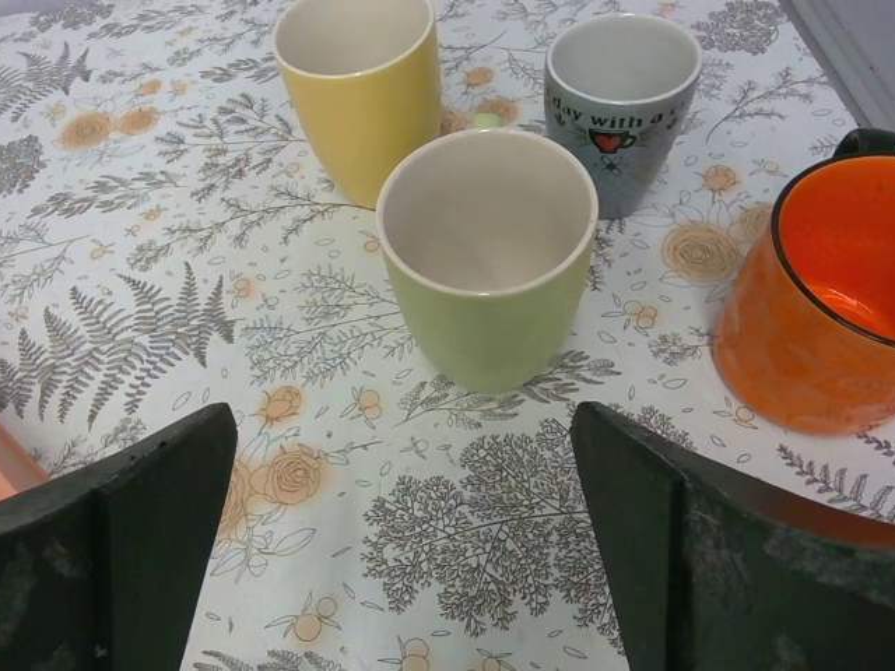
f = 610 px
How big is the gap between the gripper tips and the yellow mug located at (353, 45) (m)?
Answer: 0.256 m
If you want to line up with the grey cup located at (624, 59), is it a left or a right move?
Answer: right
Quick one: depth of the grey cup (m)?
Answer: 0.303 m
